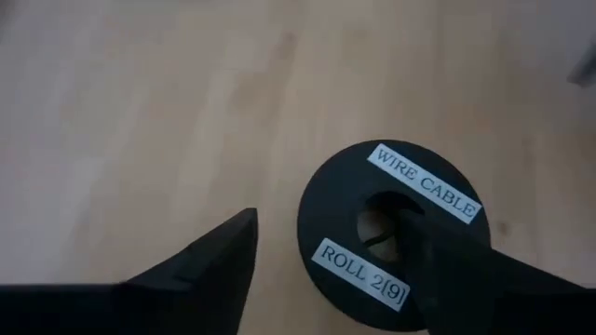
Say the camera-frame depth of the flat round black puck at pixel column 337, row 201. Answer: 10.8 cm.
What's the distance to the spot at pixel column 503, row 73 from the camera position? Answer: 16.2 cm.
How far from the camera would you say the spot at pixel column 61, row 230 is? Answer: 14.6 cm.
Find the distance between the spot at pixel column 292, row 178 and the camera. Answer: 14.8 cm.
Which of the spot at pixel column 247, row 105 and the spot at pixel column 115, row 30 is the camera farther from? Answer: The spot at pixel column 115, row 30.
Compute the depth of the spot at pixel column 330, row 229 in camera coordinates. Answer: 10.4 cm.
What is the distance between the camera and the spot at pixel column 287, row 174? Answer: 14.9 cm.
